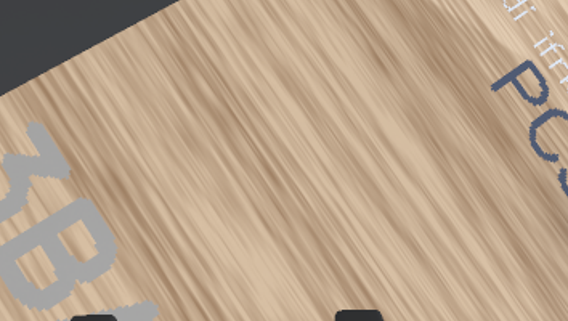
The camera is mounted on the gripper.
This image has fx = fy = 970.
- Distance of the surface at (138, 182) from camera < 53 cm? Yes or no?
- yes
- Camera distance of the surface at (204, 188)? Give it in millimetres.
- 238 mm
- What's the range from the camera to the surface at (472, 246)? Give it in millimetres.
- 261 mm
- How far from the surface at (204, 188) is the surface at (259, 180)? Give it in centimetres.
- 1.5 cm
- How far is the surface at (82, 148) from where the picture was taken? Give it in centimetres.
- 22.9 cm
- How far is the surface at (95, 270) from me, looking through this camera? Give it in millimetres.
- 223 mm
